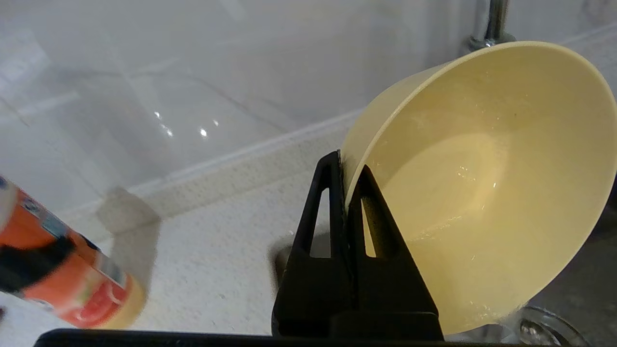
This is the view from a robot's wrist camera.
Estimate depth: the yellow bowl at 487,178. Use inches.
I'd say 7.3in.

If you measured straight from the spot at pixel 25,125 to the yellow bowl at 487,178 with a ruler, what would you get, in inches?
Around 18.0in, point to point.

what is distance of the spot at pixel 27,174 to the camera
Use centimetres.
It's 38.2cm away.

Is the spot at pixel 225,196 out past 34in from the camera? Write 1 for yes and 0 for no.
0

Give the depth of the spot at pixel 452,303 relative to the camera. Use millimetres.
Its depth is about 165mm.

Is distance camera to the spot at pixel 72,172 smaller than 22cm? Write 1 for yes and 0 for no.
0

